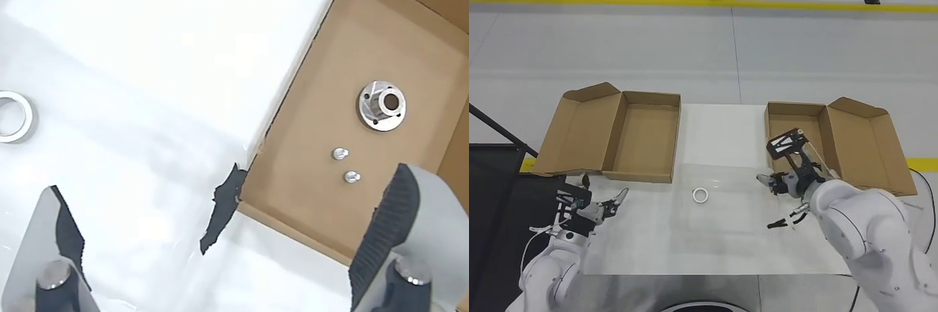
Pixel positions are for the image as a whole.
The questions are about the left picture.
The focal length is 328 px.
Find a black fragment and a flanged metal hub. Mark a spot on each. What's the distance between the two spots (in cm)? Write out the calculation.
Black fragment: pixel (220, 215), depth ≈ 25.0 cm
Flanged metal hub: pixel (382, 106), depth ≈ 34.8 cm
Gap across the image ≈ 19.7 cm
Depth gap = 34.8 - 25.0 = 9.8 cm
Total distance = sqrt(gap across the image^2 + depth gap^2) = sqrt(19.7^2 + 9.8^2) = 22.0 cm
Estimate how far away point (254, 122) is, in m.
0.353
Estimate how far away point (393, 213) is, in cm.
9.5
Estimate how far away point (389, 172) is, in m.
0.366
